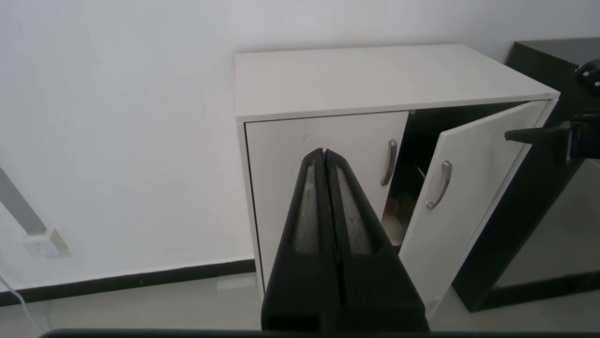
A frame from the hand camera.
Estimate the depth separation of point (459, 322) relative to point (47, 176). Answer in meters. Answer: 0.279
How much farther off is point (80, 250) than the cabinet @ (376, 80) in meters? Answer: 0.394
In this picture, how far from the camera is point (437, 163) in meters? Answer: 0.462
